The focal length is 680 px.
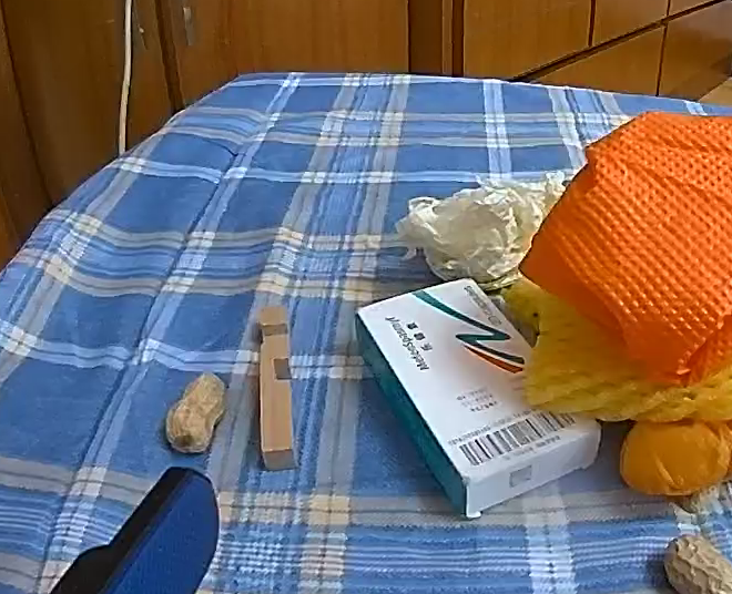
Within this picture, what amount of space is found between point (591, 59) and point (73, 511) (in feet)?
4.13

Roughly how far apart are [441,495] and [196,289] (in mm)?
152

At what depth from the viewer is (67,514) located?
204 millimetres

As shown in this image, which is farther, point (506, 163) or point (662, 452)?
point (506, 163)

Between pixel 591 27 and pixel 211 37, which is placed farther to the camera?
pixel 591 27

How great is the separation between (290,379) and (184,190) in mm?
167

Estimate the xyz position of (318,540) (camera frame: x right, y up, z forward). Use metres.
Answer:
(-0.016, -0.073, 0.198)

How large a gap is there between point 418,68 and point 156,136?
0.64m

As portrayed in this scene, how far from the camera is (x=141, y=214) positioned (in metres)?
0.36

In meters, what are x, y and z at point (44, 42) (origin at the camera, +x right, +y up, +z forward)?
(-0.497, 0.368, 0.895)

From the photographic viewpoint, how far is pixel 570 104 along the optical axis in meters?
0.45

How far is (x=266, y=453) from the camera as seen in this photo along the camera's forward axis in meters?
0.22

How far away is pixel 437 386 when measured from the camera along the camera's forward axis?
21.9cm

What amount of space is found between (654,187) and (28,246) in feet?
0.93

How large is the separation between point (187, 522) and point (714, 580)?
0.459ft

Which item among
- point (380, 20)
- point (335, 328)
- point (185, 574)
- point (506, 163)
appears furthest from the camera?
point (380, 20)

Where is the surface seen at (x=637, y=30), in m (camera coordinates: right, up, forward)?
(0.578, 0.592, 1.331)

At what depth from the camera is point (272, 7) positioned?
2.625 ft

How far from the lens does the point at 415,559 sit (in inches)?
7.47

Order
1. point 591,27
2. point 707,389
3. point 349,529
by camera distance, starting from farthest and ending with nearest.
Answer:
point 591,27 → point 349,529 → point 707,389

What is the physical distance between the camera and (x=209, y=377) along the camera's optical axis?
0.798ft

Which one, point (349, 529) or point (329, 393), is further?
point (329, 393)

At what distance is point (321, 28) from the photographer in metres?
0.85
